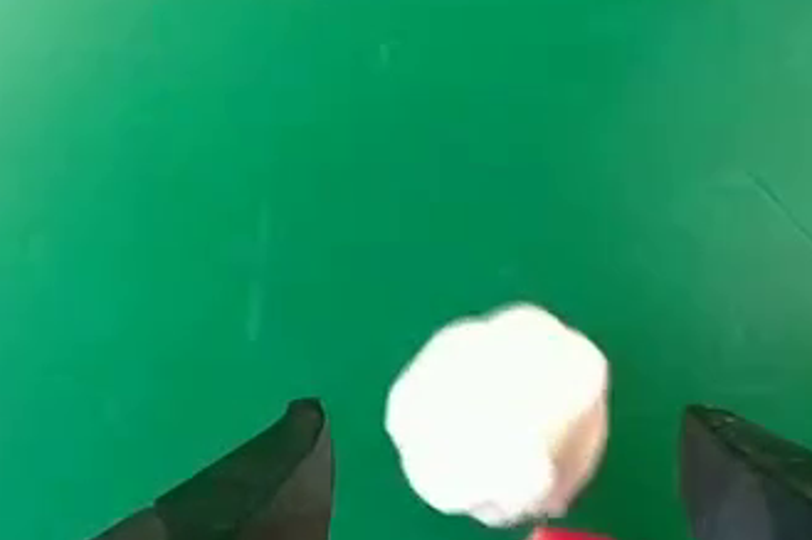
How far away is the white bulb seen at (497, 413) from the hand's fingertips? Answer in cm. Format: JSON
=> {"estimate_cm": 3.3}
